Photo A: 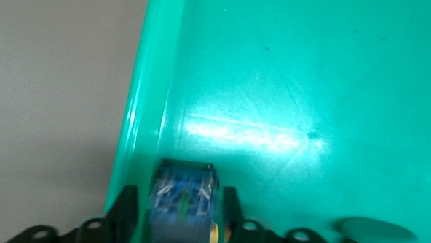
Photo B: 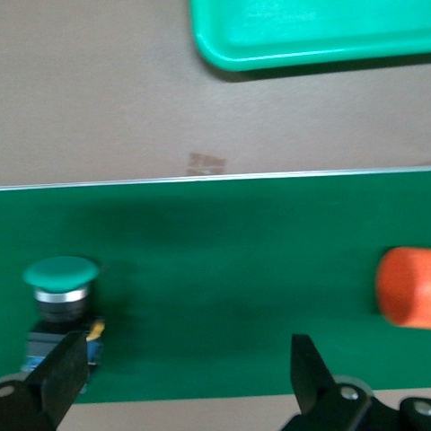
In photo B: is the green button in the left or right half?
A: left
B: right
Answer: A
